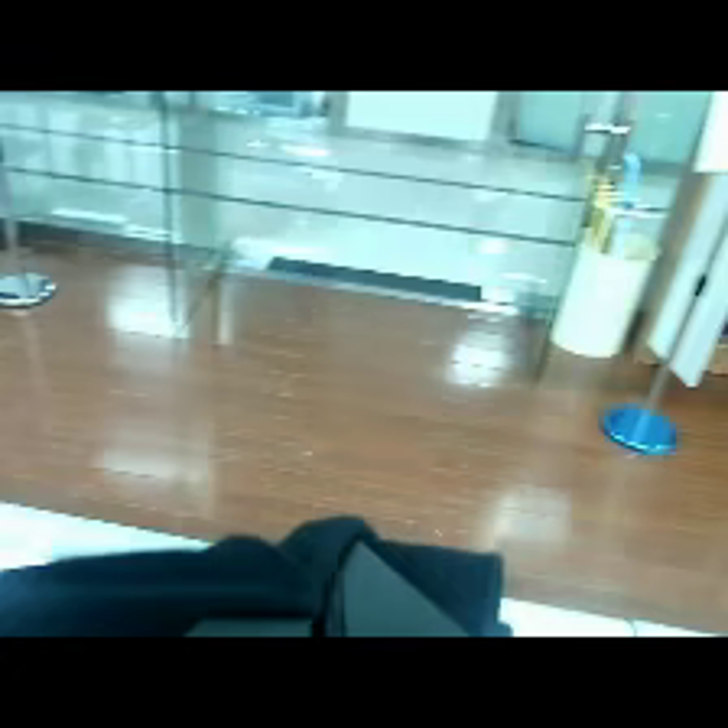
[INFO] pixel 157,268 depth (from camera) (millimetres): 1264
[INFO] depth of pixel 459,222 (millimetres): 1124
[INFO] pixel 485,144 camera depth (millimetres): 1043
[INFO] Distance (pixel 203,440, pixel 157,268) (millimetres): 459
[INFO] sensor-to-pixel 339,251 distance (millimetres): 1194
[INFO] pixel 203,440 camera distance (millimetres): 921
[INFO] pixel 92,472–pixel 485,144 distance (millimetres): 689
